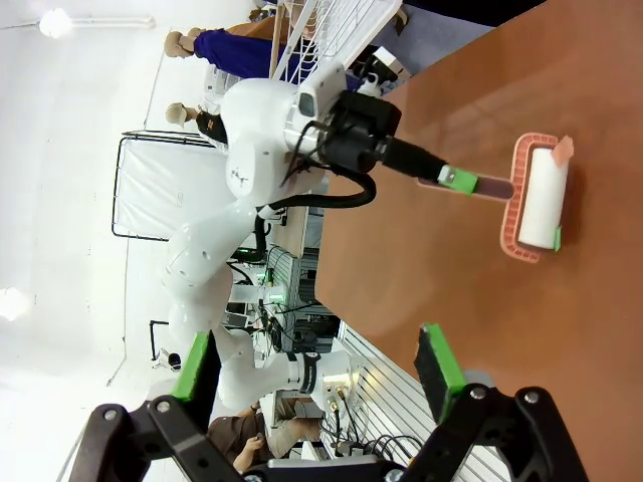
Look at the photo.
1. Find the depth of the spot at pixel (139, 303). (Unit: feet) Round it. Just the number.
12
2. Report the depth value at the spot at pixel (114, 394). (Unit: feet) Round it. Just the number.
11
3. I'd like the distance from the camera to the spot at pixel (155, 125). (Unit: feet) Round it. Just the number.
11
